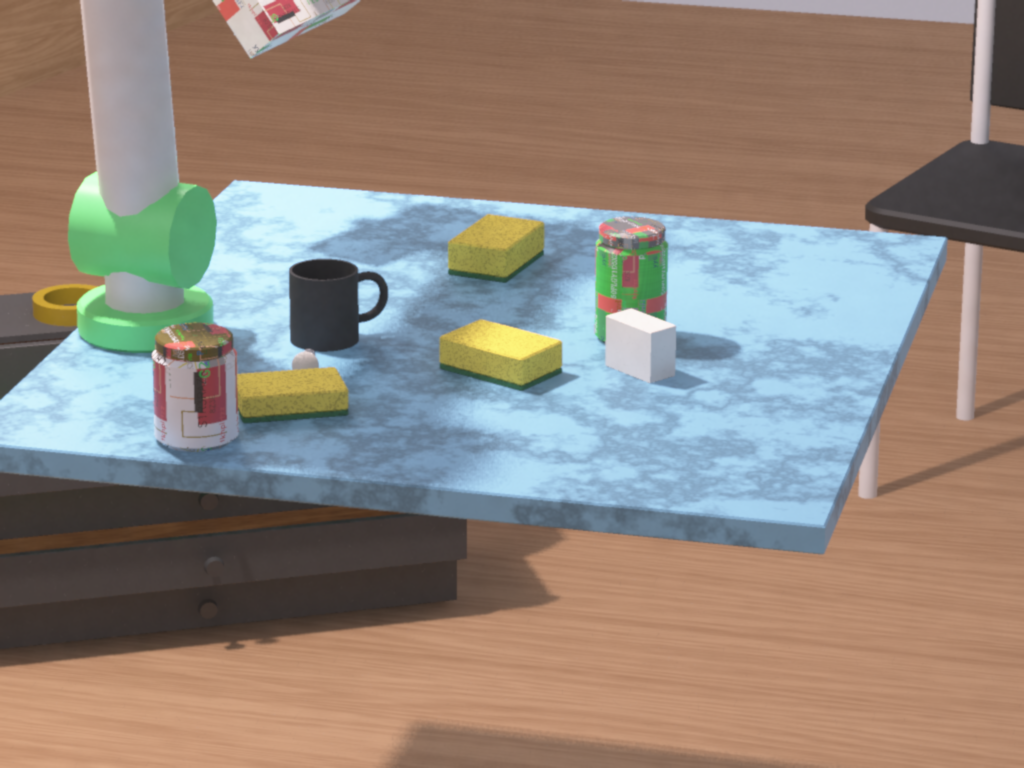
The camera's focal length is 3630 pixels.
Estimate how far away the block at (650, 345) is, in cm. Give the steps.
Physical size ~ 7.5 cm
Edge pixels: (606, 345), (675, 346)
Size in pixels = sqrt((675 - 606)**2 + (346 - 345)**2) = 69 px
Distance = focal length * physical size / size in pixels = 3630 * 7.5 / 69 = 394.6 cm
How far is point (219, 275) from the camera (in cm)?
404.3
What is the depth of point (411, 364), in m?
3.779
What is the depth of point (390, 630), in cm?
502.3
